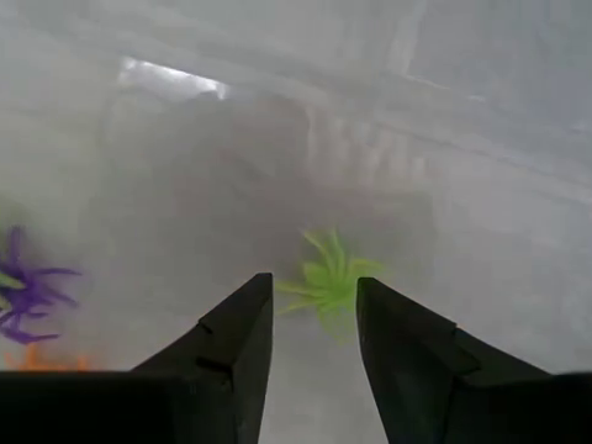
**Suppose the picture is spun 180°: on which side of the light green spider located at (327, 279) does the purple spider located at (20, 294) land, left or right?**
right

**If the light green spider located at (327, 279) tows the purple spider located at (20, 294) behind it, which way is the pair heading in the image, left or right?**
right

